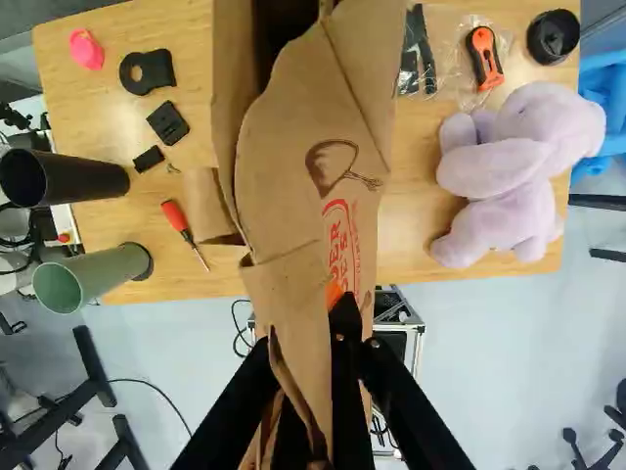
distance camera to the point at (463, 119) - 0.42 m
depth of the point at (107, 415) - 1.53 m
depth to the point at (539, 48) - 0.40 m
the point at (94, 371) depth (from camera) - 1.41 m
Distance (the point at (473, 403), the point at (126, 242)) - 1.88 m
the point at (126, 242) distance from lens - 0.52 m
